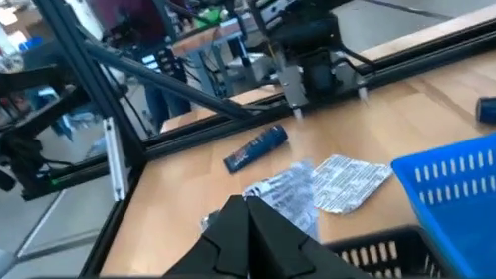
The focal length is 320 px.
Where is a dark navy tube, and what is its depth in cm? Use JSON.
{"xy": [272, 138], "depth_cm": 47.8}
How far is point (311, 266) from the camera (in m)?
0.063
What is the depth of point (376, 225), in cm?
30.3
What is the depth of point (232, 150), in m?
0.531
